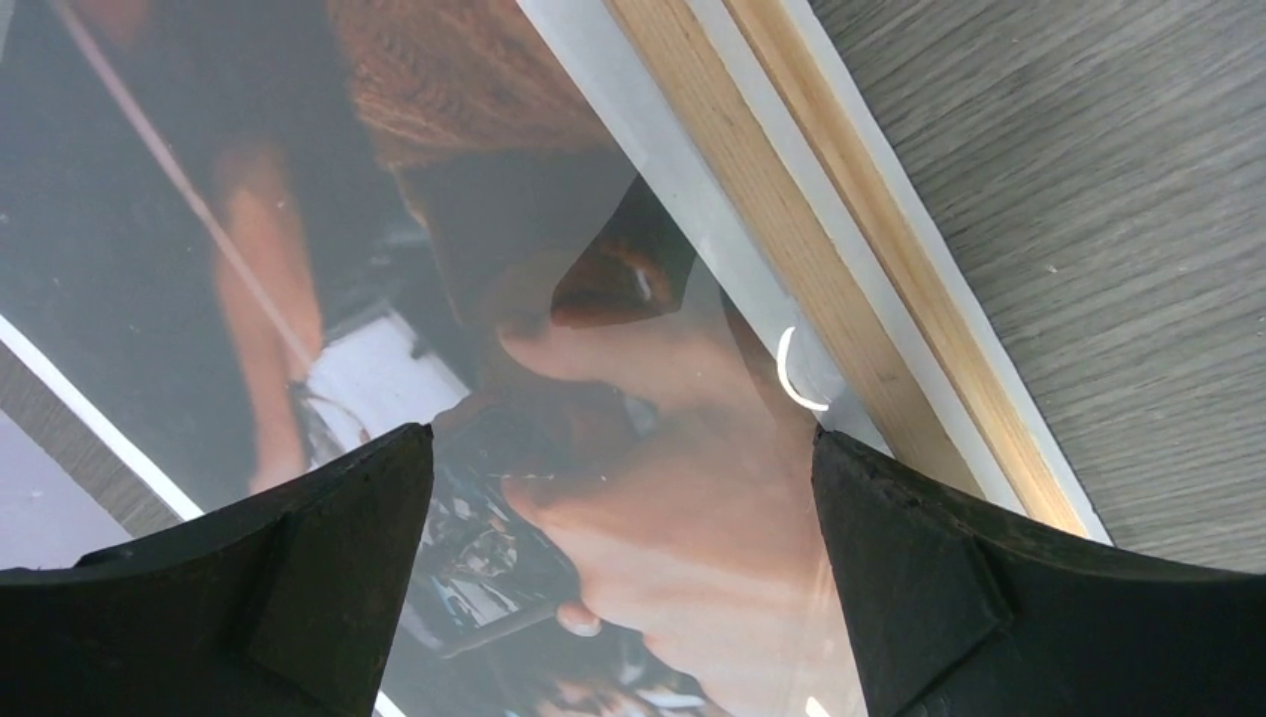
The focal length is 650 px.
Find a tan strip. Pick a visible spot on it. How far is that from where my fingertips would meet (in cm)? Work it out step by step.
Where the fingertips would meet: at (621, 440), depth ≈ 14.9 cm
Tan strip: at (915, 424), depth ≈ 13.5 cm
Ahead = object depth - fingertip depth = 13.5 - 14.9 = -1.4 cm
Right of the fingertips ≈ 6.2 cm
Down from the fingertips ≈ -0.5 cm
Total distance = sqrt(ahead^2 + right^2 + down^2) = sqrt((-1.4)^2 + 6.2^2 + (-0.5)^2) = 6.4 cm
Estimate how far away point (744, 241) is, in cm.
13.6
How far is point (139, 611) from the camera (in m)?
0.06
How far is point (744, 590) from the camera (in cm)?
19.3
